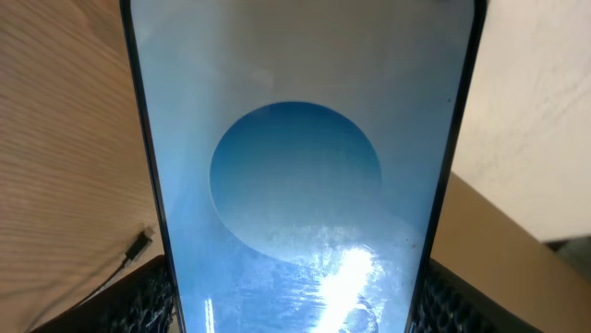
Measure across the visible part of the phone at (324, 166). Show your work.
Physical span ≈ 7.5 cm
Edges: (150, 166), (450, 166)
Apparent span = 450 - 150 = 300 px
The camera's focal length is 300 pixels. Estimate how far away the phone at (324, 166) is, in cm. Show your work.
Depth = focal length · physical span / apparent span = 300 · 7.5 / 300 = 7.5 cm
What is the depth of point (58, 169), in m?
0.171
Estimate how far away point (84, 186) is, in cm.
19.0
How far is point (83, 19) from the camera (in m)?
0.129
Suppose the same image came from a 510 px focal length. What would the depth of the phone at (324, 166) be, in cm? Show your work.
Depth = focal length · physical span / apparent span = 510 · 7.5 / 300 = 12.8 cm
